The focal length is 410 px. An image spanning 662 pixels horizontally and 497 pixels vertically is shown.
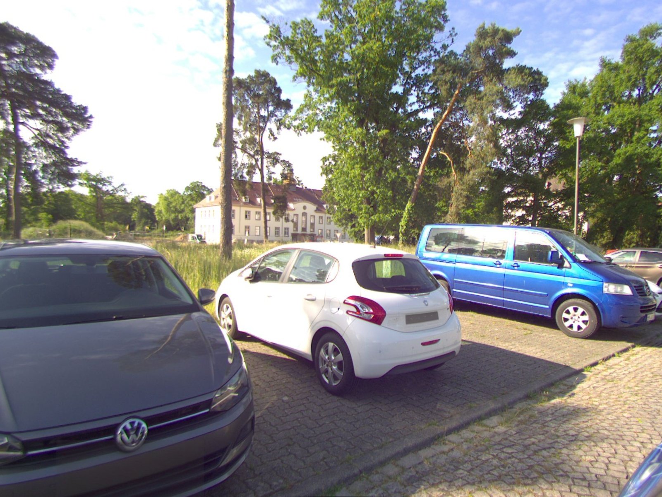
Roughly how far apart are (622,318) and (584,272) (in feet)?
2.94

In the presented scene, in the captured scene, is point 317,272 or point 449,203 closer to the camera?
point 317,272

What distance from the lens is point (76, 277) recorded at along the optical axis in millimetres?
4550

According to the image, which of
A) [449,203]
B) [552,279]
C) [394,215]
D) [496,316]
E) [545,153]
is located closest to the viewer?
[552,279]

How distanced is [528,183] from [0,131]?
48.0 m

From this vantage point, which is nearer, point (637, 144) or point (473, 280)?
point (473, 280)

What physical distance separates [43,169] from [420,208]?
115 ft

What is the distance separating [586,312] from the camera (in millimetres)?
7108

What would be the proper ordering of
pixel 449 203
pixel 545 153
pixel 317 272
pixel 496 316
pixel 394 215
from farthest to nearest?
pixel 545 153 → pixel 394 215 → pixel 449 203 → pixel 496 316 → pixel 317 272

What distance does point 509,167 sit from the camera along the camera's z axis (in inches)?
1766

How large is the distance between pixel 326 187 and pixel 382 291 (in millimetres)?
67400

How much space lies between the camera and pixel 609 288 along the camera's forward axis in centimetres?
682

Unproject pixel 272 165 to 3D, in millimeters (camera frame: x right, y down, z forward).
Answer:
(-7390, -10190, 52751)

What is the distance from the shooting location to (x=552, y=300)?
7542 mm

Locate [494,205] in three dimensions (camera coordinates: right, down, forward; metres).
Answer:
(20.31, -5.18, 50.39)

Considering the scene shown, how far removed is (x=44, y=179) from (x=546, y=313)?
4309cm

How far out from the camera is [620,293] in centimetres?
676

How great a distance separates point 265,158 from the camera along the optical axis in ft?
172

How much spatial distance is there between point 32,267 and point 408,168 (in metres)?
36.7

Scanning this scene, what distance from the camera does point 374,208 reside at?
41.5 meters

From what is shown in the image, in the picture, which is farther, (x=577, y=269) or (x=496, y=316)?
(x=496, y=316)

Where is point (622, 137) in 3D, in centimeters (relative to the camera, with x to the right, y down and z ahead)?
(4303, -1574, 5945)

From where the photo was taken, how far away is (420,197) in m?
40.4
